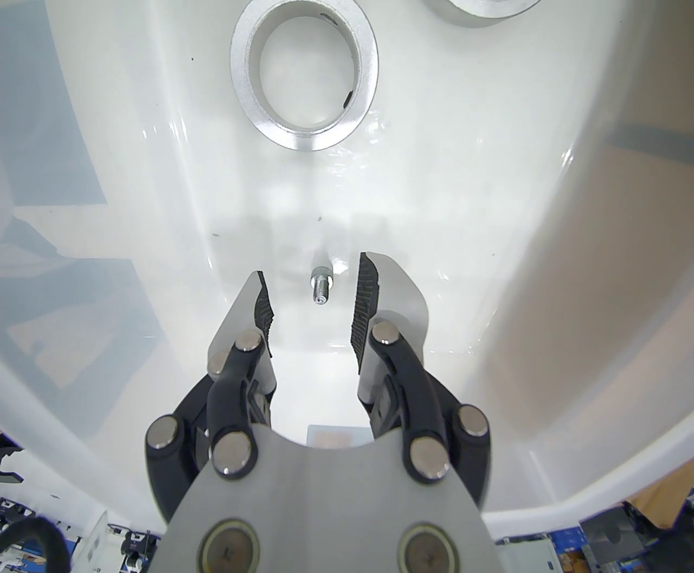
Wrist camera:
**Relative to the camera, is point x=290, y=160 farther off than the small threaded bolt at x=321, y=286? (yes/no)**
No

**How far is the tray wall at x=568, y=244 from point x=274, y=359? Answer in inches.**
Estimated: 7.3 inches.

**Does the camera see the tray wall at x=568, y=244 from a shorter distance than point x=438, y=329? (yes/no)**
Yes

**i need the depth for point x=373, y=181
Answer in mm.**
The depth is 117 millimetres.

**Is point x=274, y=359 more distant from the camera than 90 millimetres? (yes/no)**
Yes

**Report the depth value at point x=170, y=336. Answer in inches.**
About 7.0 inches from the camera.

